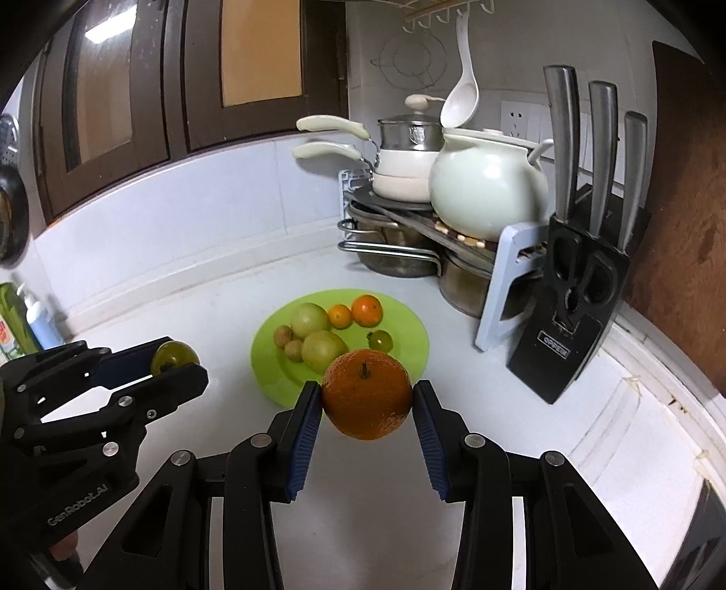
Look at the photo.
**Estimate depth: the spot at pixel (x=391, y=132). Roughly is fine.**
39 cm

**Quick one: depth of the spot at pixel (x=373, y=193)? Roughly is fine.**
48 cm

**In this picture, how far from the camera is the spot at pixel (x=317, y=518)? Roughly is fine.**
19 cm

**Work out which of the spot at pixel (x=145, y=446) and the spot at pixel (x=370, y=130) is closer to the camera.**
The spot at pixel (x=145, y=446)

